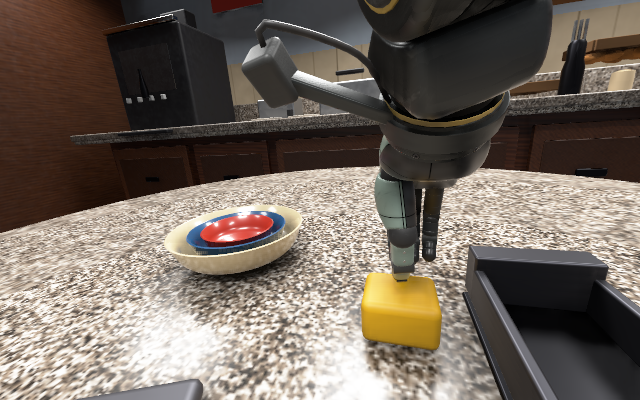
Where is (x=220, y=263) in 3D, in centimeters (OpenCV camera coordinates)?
(-12.6, 8.1, 33.0)

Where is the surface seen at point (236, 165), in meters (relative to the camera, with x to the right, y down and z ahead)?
(-0.736, -0.304, 2.288)

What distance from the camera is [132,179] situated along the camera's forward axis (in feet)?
8.72

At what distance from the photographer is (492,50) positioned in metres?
0.10

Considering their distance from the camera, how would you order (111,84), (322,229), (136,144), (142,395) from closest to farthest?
(142,395)
(322,229)
(136,144)
(111,84)

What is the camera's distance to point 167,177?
2530mm

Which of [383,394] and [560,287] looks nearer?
[383,394]

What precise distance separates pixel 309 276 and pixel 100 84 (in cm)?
381.1

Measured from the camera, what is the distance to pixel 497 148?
1726mm

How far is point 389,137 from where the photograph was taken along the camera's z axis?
145 mm

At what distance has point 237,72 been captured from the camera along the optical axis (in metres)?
3.58

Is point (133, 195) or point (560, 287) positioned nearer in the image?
point (560, 287)

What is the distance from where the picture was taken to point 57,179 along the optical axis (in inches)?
100.53

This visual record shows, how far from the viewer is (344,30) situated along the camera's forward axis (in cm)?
310.5

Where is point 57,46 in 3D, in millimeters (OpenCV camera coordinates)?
(-2572, -1504, 2544)

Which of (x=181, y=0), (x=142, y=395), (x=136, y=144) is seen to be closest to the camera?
(x=142, y=395)

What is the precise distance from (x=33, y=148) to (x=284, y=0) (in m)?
3.06

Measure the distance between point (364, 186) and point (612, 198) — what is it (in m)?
0.57

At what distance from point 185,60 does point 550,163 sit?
109.31 inches

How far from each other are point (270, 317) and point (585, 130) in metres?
2.19

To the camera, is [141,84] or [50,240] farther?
[141,84]

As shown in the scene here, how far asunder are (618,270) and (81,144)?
11.471 ft

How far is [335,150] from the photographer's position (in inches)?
79.43
